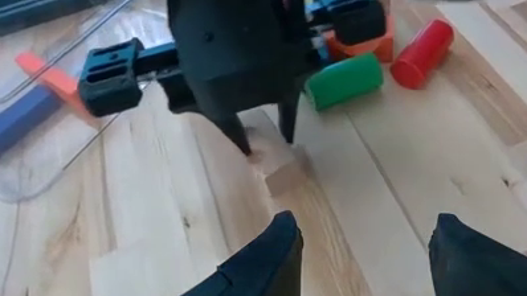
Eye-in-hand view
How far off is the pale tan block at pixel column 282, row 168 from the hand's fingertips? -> 228 mm
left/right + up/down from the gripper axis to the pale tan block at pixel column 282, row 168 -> 43 mm to the left, then 63 mm down
